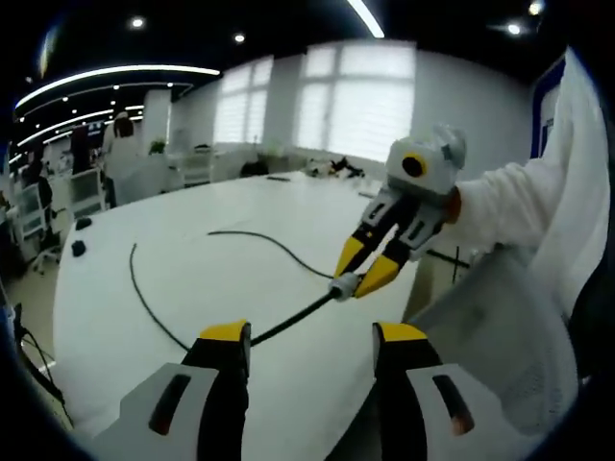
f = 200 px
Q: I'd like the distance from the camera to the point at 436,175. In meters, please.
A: 0.163 m
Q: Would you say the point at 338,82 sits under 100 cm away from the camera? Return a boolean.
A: false
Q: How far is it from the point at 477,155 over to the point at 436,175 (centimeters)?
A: 240.8 cm
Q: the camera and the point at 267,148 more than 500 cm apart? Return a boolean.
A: false
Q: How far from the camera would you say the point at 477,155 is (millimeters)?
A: 1588 mm
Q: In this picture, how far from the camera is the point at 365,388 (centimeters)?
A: 22.0 cm
